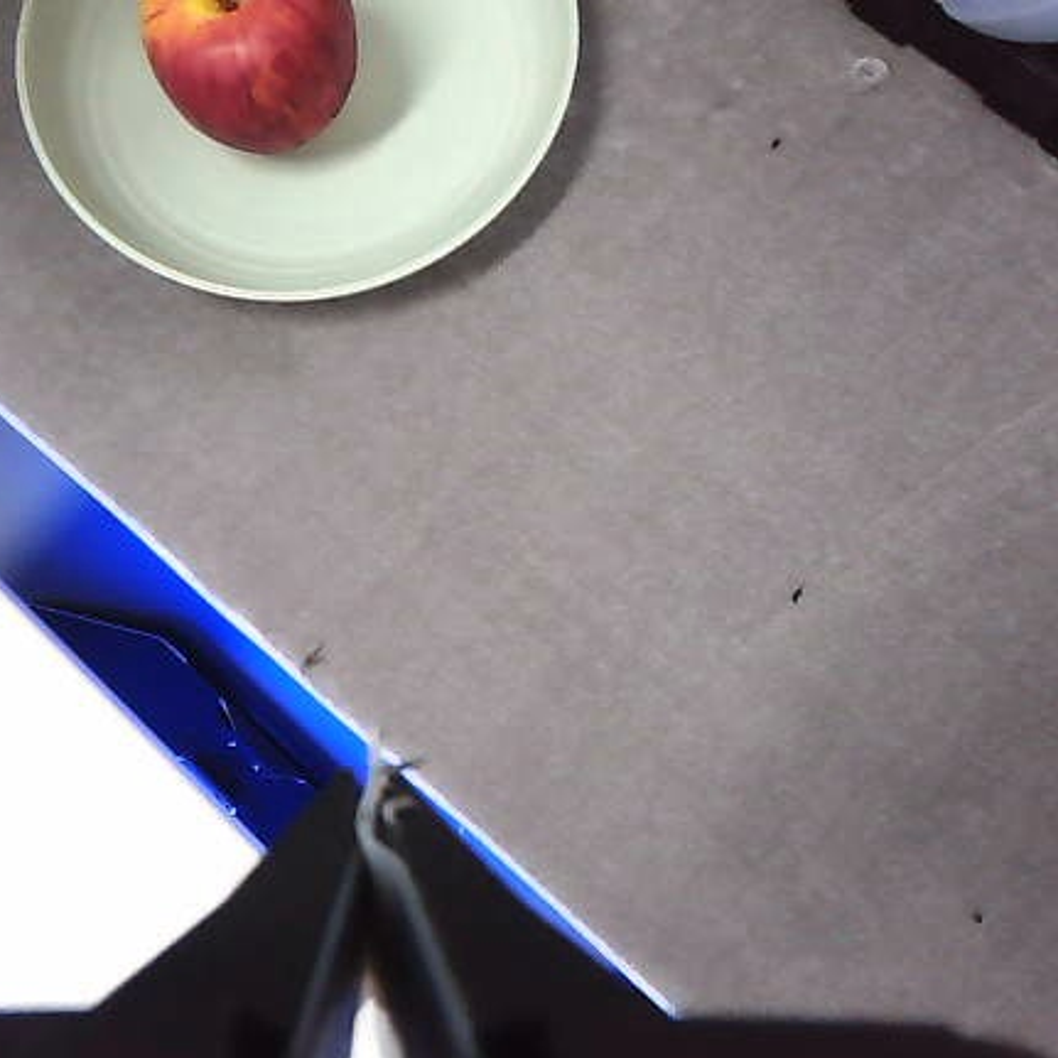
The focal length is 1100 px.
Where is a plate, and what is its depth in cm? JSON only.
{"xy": [447, 121], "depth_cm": 40.3}
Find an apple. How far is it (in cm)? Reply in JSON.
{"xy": [258, 72], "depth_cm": 35.0}
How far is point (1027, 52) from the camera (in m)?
0.375
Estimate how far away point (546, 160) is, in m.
0.405
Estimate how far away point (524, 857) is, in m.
0.357
